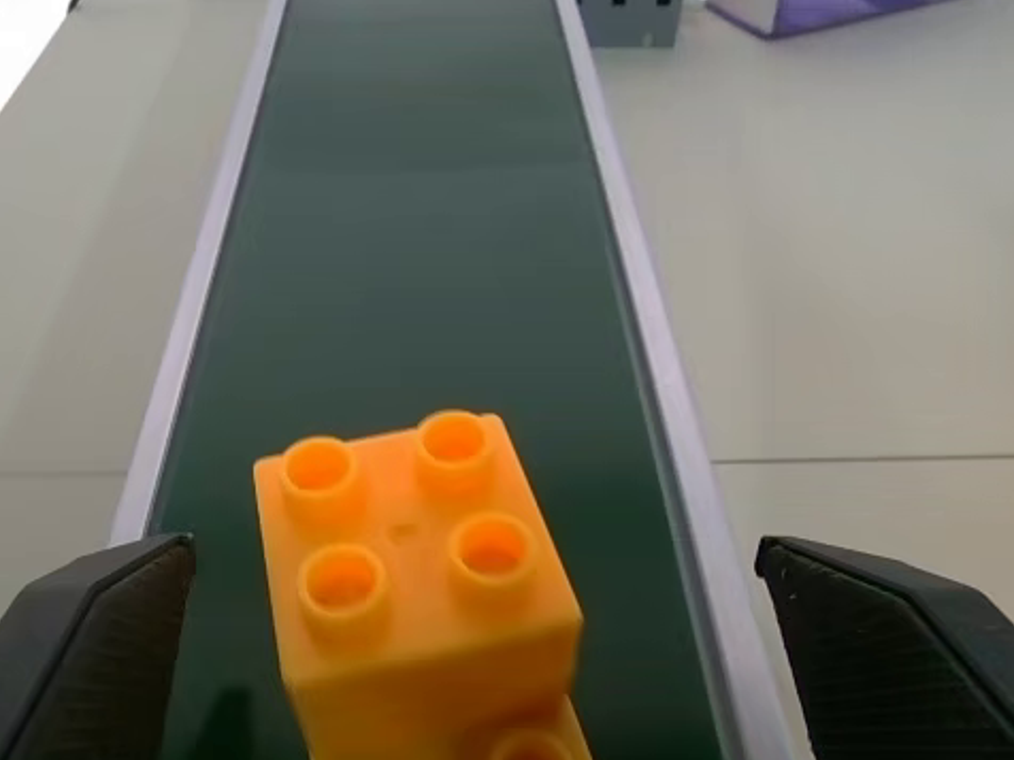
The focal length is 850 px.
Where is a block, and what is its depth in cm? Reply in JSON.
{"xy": [435, 661], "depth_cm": 7.7}
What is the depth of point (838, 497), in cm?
21.1
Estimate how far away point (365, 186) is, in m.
0.184
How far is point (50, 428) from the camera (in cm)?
24.3
